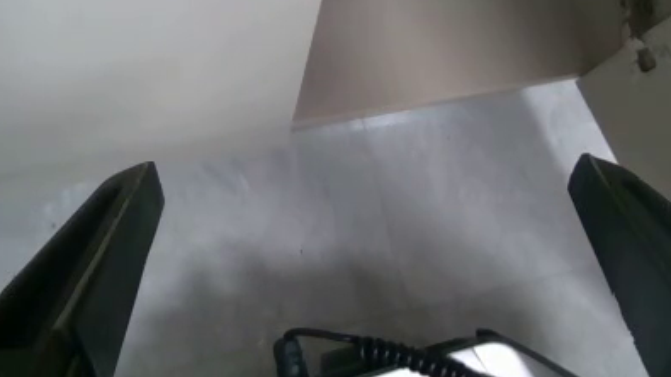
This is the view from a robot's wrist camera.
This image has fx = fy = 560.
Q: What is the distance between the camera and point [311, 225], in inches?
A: 28.7 inches
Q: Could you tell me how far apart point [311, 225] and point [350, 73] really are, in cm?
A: 20.5 centimetres
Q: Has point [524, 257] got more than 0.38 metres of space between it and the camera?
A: yes
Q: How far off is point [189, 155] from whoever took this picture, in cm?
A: 60.5 centimetres
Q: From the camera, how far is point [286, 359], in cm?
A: 51.4 centimetres
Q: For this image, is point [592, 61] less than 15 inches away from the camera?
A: no
